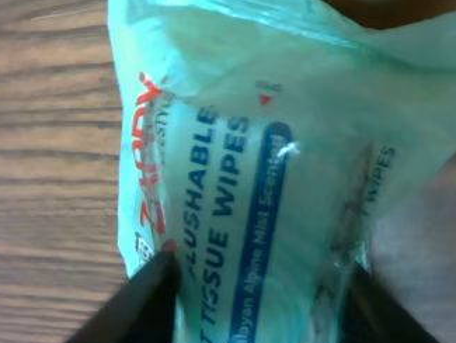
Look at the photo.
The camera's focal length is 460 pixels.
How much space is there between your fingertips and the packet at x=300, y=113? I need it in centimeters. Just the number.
3.9
